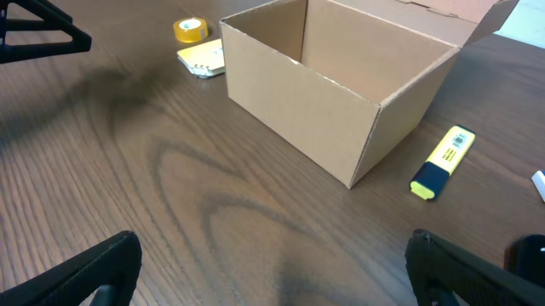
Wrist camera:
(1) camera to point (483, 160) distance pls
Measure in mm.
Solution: Close to 291 millimeters.
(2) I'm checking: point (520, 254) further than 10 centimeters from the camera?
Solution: Yes.
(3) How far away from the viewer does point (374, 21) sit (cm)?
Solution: The depth is 29.7 centimeters.
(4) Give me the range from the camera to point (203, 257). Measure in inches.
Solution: 8.7 inches, roughly.
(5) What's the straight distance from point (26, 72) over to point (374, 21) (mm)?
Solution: Approximately 473 millimeters.
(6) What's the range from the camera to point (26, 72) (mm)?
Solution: 393 millimeters.
